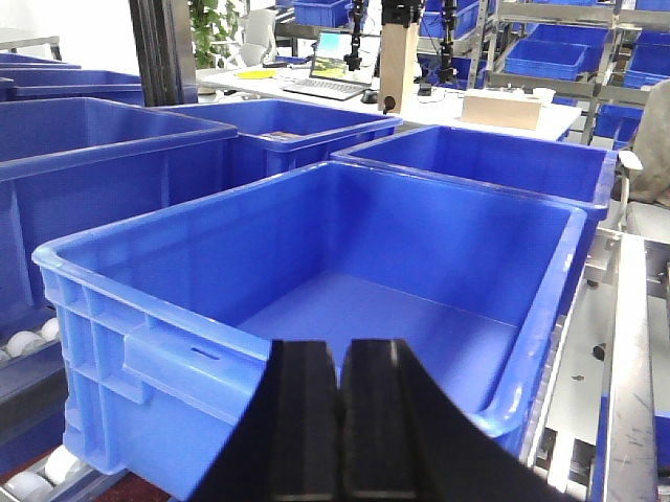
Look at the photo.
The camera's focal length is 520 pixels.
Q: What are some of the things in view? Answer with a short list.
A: Blue crates, laptop, plant, cardboard box, gripper
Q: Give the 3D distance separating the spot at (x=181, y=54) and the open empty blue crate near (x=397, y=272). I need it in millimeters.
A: 716 mm
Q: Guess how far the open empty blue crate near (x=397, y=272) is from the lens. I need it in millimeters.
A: 667 mm
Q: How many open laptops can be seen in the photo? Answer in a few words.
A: One laptop
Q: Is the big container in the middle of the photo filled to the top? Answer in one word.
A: No
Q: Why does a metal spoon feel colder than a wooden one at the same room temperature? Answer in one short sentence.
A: Metal conducts heat away from your hand faster than wood does.
